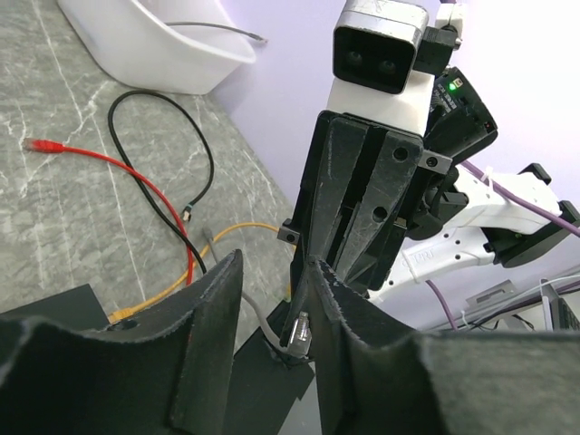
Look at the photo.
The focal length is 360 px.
Operator: Please compare the point at x=424, y=263 and the point at x=61, y=240 and say which is nearer to the camera.
Robot: The point at x=61, y=240.
Operator: Find the depth of the point at x=435, y=113. Give it in cm.
Robot: 25.0 cm.
Operator: I'd like the distance from the camera to the point at x=352, y=83. Give it in cm.
Robot: 20.3 cm.
Operator: what depth is the point at x=104, y=369 at
Give it in cm.
Robot: 4.8 cm.
Operator: Of the two, the point at x=400, y=253 and the point at x=469, y=45, which one is farther back?
Robot: The point at x=469, y=45.
Operator: How far does the point at x=352, y=83 sit from the point at x=424, y=263? Give it in cm.
Robot: 37.6 cm.
Operator: I need the actual distance from the point at x=400, y=253 to the point at x=469, y=45, not the on-screen one. Give it in cm.
Robot: 41.1 cm.
